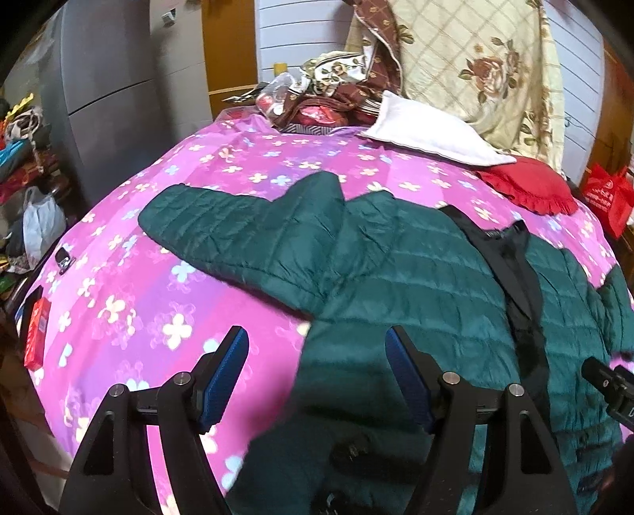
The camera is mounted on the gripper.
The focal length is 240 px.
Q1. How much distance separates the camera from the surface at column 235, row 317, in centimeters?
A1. About 24.2 centimeters from the camera.

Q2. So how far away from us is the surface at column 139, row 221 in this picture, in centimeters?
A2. It's roughly 33.9 centimeters from the lens.

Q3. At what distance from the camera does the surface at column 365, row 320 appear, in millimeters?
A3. About 205 millimeters.

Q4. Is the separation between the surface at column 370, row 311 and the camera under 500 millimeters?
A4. Yes.

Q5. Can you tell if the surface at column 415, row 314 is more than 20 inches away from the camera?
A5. No.

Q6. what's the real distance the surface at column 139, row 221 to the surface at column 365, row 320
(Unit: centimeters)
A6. ~39.8 centimeters

